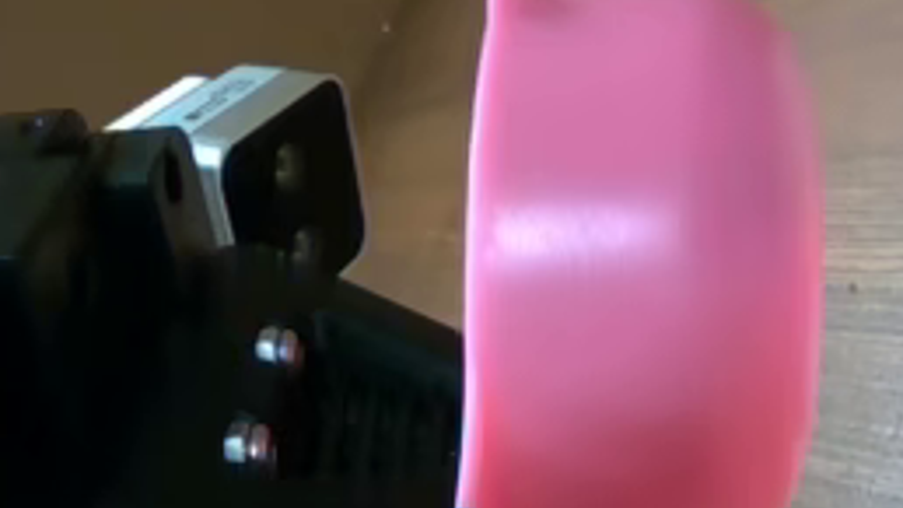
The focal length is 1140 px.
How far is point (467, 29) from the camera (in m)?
0.783
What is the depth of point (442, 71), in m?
0.785
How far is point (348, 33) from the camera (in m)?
0.904
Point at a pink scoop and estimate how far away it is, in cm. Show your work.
Location: (645, 162)
Edge pixels: (465, 272), (819, 281)
Size in pixels = sqrt((819 - 465)^2 + (281 - 272)^2) = 354 px
True size ≈ 3.6 cm
Distance from the camera = focal length * true size / size in pixels = 1140 * 3.6 / 354 = 11.6 cm
